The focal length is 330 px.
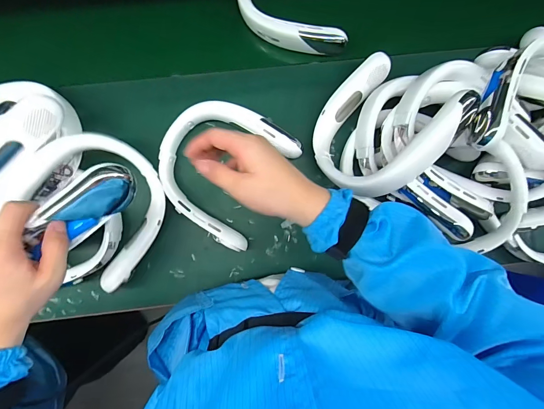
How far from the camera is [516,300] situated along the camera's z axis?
0.889ft

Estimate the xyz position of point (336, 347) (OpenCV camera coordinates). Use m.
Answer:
(0.052, 0.117, 0.269)

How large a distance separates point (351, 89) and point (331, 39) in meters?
0.095

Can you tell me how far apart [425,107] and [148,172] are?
44.5 centimetres

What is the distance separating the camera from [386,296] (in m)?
0.314

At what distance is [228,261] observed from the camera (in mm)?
563

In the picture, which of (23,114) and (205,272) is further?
(205,272)

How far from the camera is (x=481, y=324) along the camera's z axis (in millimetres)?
273

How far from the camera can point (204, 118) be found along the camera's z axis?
0.533 metres

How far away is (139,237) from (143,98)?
0.230 m

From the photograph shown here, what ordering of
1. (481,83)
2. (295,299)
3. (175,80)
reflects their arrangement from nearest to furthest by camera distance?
(295,299)
(481,83)
(175,80)

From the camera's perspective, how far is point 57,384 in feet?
2.243

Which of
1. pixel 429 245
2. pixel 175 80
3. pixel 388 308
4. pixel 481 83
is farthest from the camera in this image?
pixel 175 80

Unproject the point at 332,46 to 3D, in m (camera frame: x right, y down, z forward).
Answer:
(0.103, -0.266, 0.556)

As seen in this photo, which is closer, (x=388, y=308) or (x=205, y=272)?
(x=388, y=308)

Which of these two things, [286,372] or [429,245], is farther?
[429,245]

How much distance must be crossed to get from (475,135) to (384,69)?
0.180m

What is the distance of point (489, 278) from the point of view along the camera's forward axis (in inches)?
11.07

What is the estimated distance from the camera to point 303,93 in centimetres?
61.7

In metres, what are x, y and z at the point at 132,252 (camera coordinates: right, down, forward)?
(-0.219, 0.075, 0.519)

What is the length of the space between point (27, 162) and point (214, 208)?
266mm

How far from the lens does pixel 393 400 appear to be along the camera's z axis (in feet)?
0.770

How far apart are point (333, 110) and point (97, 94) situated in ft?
1.251
